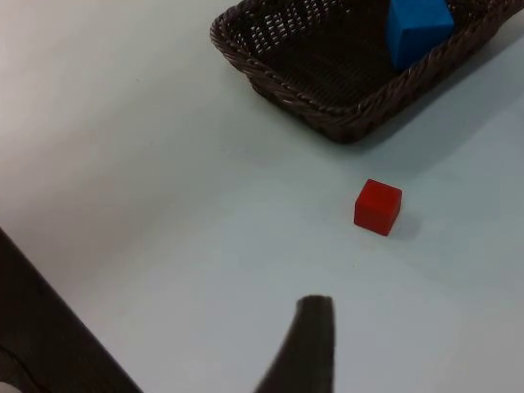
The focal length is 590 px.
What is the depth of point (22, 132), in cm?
56.9
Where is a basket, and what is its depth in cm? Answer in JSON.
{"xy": [304, 103], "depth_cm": 48.9}
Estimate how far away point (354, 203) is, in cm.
49.6
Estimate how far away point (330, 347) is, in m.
0.094
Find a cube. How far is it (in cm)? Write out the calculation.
Position in the image: (420, 25)
Edges: (386, 34), (453, 25)
Span in pixels = √((453 − 386)² + (34 − 25)²) = 68 px
Actual span ≈ 6.8 cm
Distance from the camera = focal length × actual span / span in pixels = 590 × 6.8 / 68 = 59.0 cm
